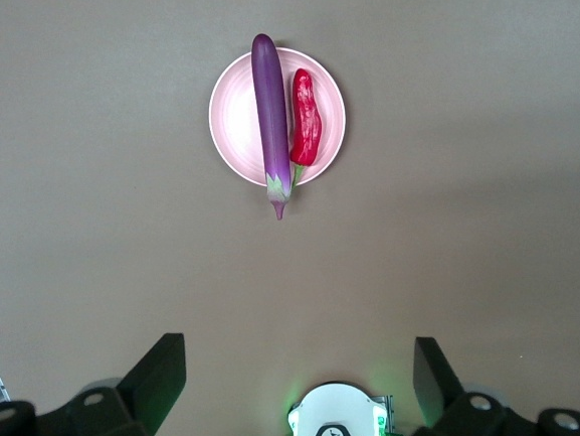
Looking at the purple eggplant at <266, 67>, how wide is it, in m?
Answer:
About 0.037 m
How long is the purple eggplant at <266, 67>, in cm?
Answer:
About 23.0 cm
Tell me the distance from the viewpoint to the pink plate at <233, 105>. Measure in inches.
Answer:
About 22.5 in
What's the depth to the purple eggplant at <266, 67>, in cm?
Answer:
About 50.8 cm
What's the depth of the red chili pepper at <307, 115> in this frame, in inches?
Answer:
About 21.2 in
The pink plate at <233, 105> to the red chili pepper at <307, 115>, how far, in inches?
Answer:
About 4.6 in
